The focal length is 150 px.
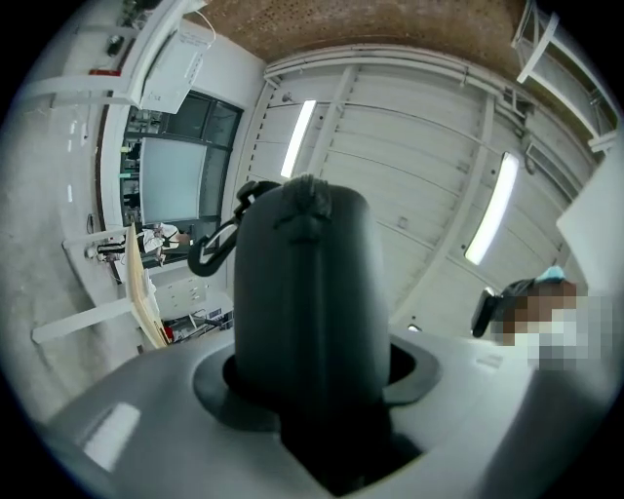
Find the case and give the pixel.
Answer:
[307, 291]

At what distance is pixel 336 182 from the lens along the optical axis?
1.90 m

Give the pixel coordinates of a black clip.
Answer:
(219,244)

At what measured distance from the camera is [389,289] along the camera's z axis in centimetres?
184.0
